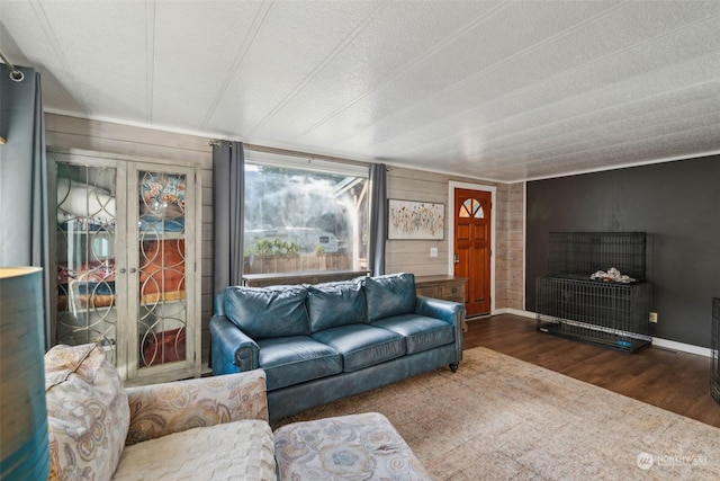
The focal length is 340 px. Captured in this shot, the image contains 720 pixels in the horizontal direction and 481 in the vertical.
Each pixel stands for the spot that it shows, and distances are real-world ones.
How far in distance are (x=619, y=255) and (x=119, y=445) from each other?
564 centimetres

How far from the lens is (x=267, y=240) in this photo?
3867 millimetres

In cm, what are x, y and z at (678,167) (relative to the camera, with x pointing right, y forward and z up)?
(385, 413, 88)

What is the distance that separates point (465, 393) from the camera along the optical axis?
2.91m

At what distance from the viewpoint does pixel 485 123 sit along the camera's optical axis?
2.93 meters

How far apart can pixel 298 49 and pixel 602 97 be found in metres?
2.08

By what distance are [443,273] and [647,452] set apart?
328cm

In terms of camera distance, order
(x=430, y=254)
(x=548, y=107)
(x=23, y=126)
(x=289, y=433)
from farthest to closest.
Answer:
(x=430, y=254) > (x=548, y=107) > (x=23, y=126) > (x=289, y=433)

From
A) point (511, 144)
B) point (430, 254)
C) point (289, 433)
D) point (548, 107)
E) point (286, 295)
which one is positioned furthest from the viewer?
point (430, 254)

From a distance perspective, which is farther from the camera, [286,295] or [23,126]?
[286,295]

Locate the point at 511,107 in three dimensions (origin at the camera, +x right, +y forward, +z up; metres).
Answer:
(1.13, 2.56, 1.00)

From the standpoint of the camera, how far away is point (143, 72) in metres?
2.07

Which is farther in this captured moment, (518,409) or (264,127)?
(264,127)

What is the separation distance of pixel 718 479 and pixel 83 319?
4290 millimetres

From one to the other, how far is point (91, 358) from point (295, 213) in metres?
2.80

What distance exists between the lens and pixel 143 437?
145cm

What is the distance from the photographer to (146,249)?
2818mm

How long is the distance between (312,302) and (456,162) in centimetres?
276

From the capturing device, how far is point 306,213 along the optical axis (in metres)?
4.16

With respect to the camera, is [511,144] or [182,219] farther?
[511,144]

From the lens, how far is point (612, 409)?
8.75 ft

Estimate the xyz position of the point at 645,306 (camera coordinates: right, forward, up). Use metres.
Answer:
(3.60, 4.31, -0.84)

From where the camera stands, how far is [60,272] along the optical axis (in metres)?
2.54
